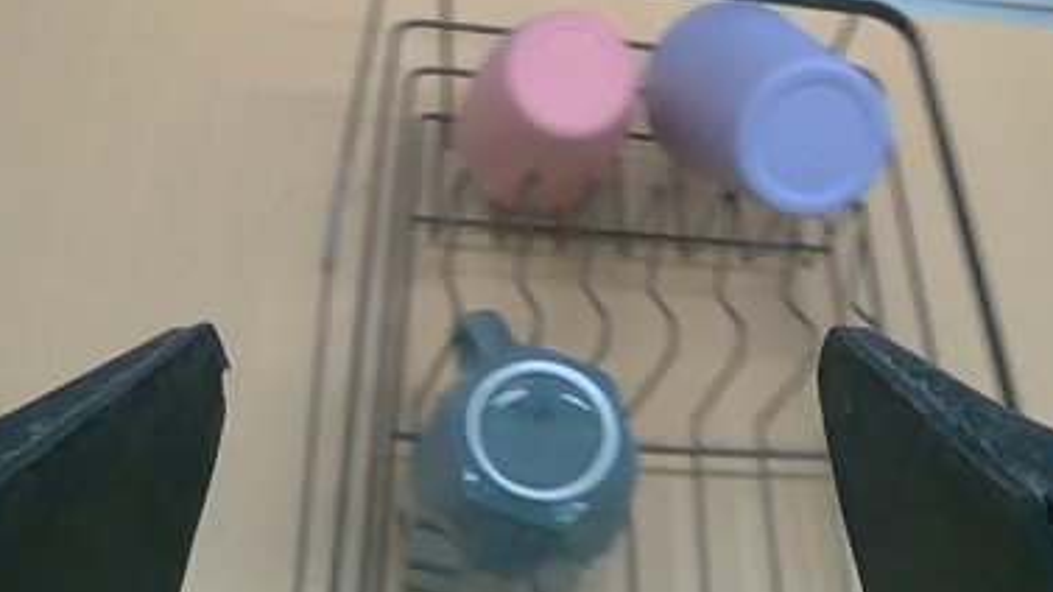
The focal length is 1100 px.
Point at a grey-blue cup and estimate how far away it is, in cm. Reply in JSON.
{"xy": [523, 476], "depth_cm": 33.4}
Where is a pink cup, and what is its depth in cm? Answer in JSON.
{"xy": [546, 107], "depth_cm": 42.0}
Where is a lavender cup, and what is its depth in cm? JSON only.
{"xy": [772, 107], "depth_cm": 40.2}
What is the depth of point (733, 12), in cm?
48.1
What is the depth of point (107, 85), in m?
0.552
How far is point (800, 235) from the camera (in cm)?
56.5
